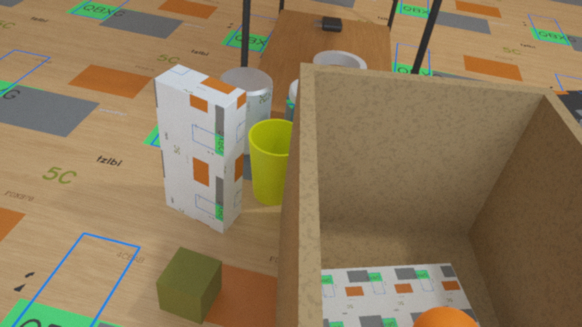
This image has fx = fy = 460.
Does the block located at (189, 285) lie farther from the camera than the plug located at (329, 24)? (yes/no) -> no
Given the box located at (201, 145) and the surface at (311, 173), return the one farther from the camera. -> box located at (201, 145)
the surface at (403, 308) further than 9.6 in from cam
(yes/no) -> yes
